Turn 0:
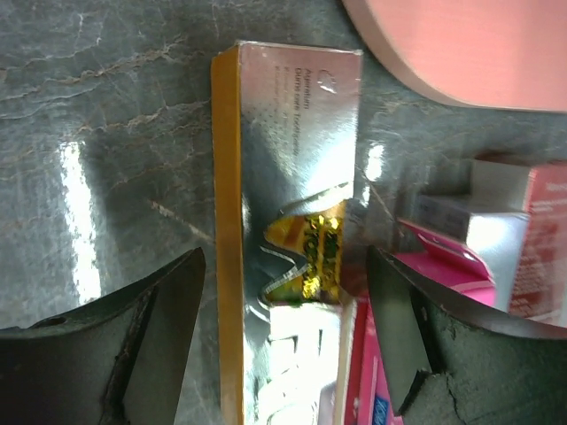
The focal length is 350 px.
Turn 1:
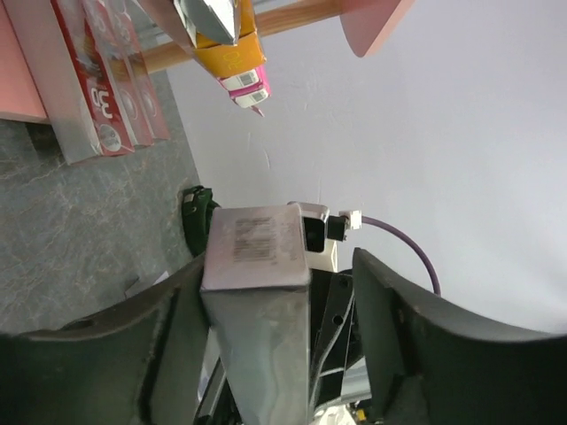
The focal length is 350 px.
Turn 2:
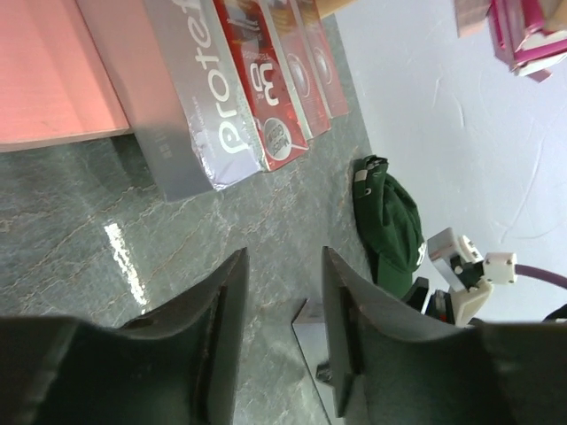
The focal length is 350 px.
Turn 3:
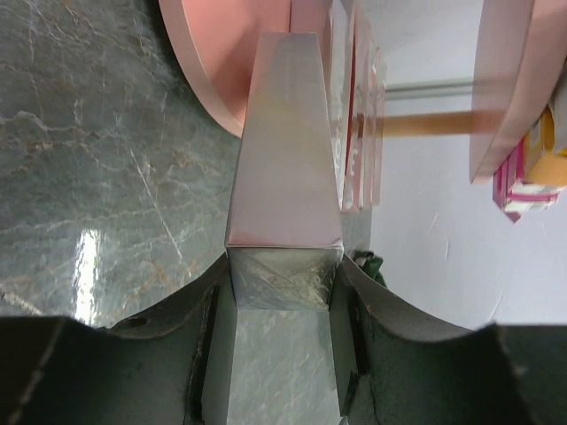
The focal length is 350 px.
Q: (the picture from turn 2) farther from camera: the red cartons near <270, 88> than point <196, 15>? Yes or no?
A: Yes.
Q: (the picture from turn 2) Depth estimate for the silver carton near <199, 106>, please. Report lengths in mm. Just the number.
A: 164
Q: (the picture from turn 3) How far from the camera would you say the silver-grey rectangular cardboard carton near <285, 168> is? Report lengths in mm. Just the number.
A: 128
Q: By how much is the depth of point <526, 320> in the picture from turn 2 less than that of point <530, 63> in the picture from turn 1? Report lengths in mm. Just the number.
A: 105
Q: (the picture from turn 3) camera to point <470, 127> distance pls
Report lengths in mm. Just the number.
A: 425
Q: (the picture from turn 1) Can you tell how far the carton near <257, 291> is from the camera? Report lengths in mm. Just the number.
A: 112
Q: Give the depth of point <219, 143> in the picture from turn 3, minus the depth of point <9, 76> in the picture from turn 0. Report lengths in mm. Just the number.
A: 131
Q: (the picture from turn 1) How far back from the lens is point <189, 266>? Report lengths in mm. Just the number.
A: 120
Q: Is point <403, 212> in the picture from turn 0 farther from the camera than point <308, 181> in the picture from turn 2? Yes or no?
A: No.
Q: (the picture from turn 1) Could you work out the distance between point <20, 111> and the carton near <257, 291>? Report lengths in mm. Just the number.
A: 288
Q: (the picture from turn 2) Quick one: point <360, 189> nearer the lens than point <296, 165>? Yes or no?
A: No.
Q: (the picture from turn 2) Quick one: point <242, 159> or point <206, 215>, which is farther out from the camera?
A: point <206, 215>
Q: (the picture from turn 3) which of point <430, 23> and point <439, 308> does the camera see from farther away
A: point <439, 308>
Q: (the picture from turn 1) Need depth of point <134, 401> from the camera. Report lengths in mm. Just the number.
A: 66
